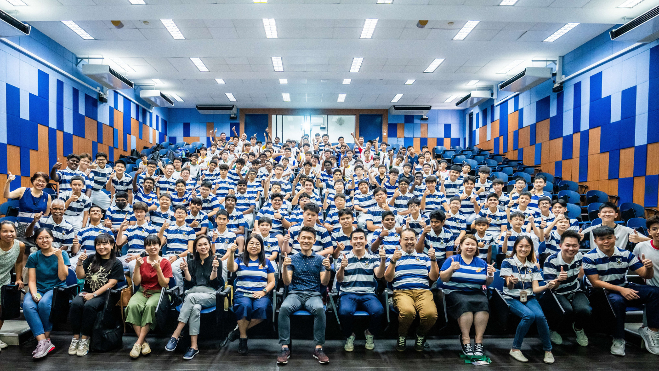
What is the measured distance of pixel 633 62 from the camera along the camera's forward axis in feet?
24.4

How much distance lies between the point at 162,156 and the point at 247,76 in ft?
10.4

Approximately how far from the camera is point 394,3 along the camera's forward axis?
6483 mm

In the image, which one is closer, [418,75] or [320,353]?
[320,353]

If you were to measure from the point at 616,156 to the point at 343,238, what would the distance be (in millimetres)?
6641

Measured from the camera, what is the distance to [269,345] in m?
3.55

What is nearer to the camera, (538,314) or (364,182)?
(538,314)

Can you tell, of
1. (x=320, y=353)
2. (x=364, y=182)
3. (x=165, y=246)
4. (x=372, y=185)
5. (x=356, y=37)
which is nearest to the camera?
(x=320, y=353)

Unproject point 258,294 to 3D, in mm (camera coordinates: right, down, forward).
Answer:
(-637, 985, 3533)

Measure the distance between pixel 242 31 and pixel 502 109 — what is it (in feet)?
29.5

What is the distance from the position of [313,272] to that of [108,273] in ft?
6.14

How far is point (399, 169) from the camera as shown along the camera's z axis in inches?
288

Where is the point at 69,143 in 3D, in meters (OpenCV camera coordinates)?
(-6.08, -0.98, 9.31)

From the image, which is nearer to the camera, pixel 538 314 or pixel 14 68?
pixel 538 314

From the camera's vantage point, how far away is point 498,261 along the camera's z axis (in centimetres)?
436

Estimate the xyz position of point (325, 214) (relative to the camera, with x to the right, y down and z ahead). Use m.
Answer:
(-0.07, 0.43, 5.92)

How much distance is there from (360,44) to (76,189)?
617 cm

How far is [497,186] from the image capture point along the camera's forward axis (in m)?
5.47

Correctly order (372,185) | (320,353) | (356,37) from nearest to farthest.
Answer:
(320,353)
(372,185)
(356,37)

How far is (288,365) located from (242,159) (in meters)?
5.25

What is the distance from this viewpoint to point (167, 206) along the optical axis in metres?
4.84

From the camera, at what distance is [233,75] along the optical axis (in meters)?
11.1

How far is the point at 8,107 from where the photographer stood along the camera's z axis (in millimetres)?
7350
